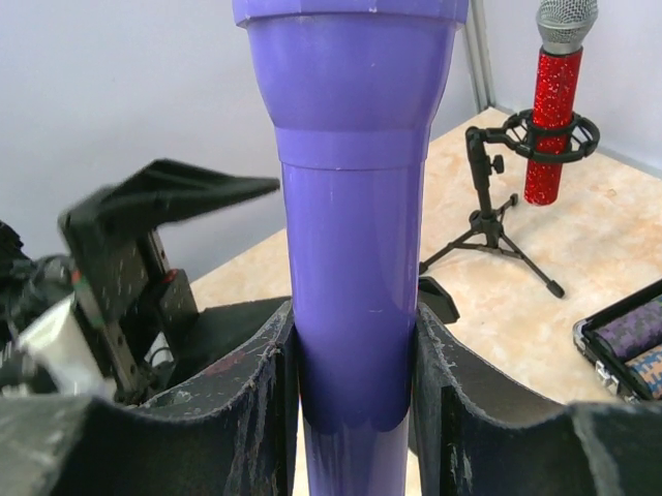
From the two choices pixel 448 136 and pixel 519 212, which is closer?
pixel 519 212

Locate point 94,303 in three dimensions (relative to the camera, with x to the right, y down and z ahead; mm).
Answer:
(-113, 27, 226)

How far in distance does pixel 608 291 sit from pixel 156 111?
673 mm

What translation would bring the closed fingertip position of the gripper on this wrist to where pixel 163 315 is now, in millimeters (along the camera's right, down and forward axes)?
(-112, 20, 137)

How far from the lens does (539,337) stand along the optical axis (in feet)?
1.598

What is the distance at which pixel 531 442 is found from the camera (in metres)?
0.042

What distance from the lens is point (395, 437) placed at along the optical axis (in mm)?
124

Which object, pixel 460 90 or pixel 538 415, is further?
pixel 460 90

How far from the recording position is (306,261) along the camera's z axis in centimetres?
10.6

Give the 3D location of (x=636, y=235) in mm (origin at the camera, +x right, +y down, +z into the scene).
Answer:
(388, -17, 532)

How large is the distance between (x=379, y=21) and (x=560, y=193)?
644 mm

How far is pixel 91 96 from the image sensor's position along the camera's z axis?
0.660 meters

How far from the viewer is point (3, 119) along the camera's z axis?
0.635m

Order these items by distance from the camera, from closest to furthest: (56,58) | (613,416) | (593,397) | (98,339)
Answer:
(613,416) < (98,339) < (593,397) < (56,58)

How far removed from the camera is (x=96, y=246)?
0.219 meters

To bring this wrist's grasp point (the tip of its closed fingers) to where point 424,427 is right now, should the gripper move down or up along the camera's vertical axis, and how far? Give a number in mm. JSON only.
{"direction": "down", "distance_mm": 20}

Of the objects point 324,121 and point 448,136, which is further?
point 448,136

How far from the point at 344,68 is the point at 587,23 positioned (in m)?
0.393

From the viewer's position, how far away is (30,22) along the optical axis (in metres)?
0.594

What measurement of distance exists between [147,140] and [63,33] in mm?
167

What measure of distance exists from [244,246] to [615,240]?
2.043 ft

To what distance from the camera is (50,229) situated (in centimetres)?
72.9

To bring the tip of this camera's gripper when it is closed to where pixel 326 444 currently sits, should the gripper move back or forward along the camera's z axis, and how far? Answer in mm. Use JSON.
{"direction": "back", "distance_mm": 25}

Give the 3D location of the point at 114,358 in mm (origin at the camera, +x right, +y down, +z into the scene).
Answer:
(-110, 56, 238)

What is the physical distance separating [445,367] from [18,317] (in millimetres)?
254

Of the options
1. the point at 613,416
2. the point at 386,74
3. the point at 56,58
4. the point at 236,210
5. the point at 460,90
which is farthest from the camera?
the point at 460,90

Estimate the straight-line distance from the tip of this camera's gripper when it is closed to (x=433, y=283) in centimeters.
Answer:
15.9
